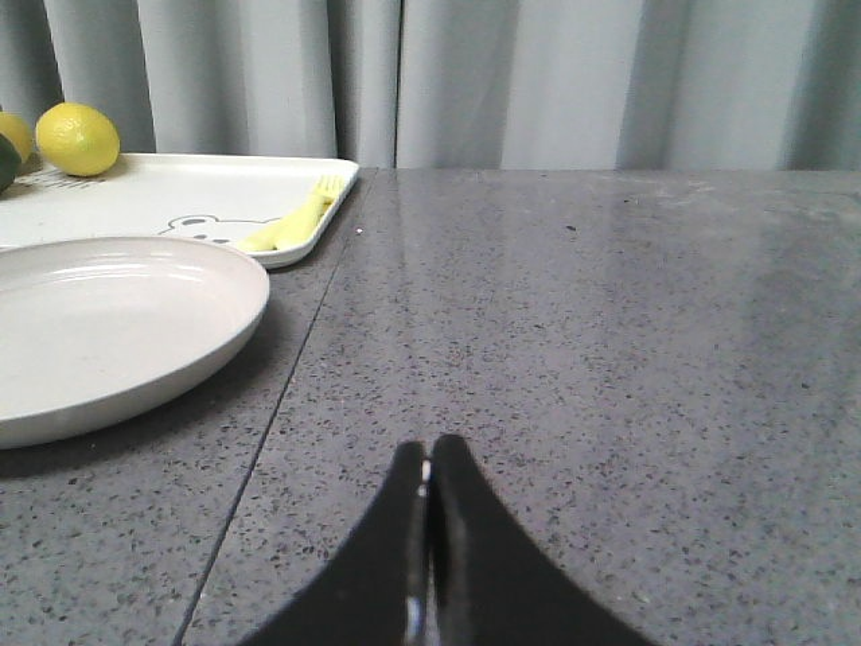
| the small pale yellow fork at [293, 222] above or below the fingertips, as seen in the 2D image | Above |
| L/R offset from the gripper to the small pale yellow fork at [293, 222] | Left: 10.2 centimetres |
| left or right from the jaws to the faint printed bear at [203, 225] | Left |
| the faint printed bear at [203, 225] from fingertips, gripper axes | Left: 17.5 centimetres, down: 4.8 centimetres, forward: 39.6 centimetres |
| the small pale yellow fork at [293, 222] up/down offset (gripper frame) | Down: 4.1 centimetres |
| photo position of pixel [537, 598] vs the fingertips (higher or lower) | Lower |
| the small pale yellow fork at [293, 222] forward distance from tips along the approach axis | 37.5 centimetres |
